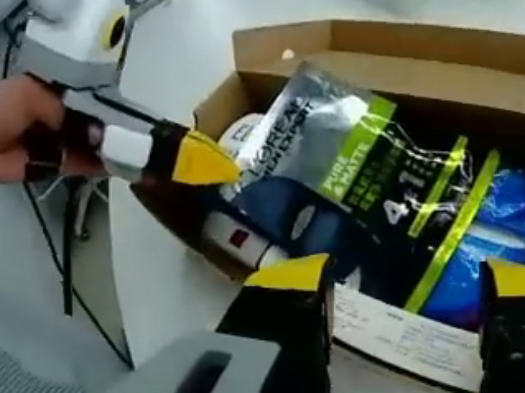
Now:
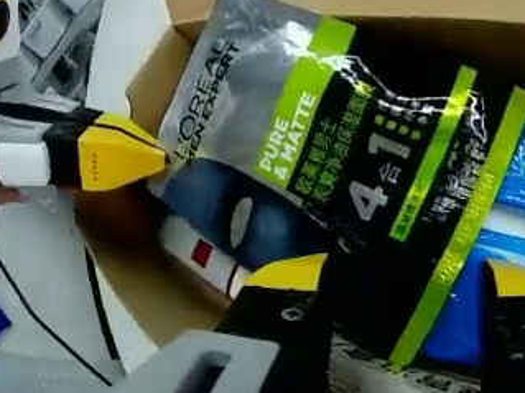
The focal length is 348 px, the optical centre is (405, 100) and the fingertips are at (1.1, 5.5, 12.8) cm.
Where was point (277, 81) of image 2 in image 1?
[341, 132]
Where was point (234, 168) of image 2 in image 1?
[304, 185]
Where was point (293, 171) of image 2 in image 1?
[347, 190]
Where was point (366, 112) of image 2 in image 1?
[399, 157]
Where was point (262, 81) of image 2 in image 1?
[329, 130]
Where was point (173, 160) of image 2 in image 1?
[246, 175]
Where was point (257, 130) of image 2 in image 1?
[324, 162]
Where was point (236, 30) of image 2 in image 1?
[311, 94]
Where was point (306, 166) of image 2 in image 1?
[357, 188]
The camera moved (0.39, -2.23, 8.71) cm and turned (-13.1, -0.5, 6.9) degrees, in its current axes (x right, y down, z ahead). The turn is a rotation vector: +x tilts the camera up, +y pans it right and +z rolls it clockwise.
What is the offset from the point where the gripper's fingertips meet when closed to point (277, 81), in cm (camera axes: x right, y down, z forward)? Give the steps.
In image 1: (341, 132)
Lens distortion: too large to triangulate
Depth ≈ 14.0 cm
Right of the camera ≈ -5.4 cm
Down from the camera ≈ -0.8 cm
Offset = (right, down, depth) − fingertips = (-5.4, -0.8, 14.0) − (1.1, 5.5, 12.8) = (-6.5, -6.3, 1.2) cm
Would closing now pinch that exact spot? no
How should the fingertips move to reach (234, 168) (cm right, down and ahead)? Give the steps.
In image 1: (304, 185)
Lens distortion: too large to triangulate
Depth ≈ 13.9 cm
Right of the camera ≈ -7.6 cm
Down from the camera ≈ 3.0 cm
Offset = (right, down, depth) − fingertips = (-7.6, 3.0, 13.9) − (1.1, 5.5, 12.8) = (-8.7, -2.5, 1.1) cm
Would closing now pinch that exact spot? no
